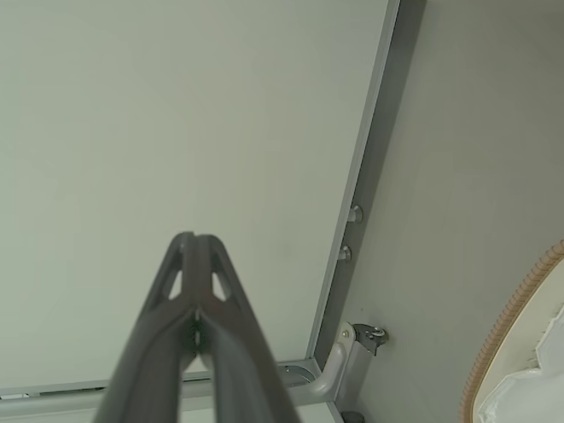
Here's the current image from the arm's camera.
### the basket at [516, 298] further from lens than point [204, 1]
Nope

### The basket at [516, 298] and point [26, 240]: distance? I need it in cm. No need to be exact.
~74 centimetres

### How far apart, point to point, are point [443, 323] and point [549, 221]? I need it in cm. No need to be exact.
~26 centimetres

### How far apart are point [210, 130] and point [46, 155] in real space, point to point? I need it in cm. No need to be exact.
~29 centimetres

### is point [549, 221] behind point [210, 130] depth-wise
Nope

### What's the distance to point [46, 155] from the camera position? I need it in cm. No need to be exact.
~66 centimetres

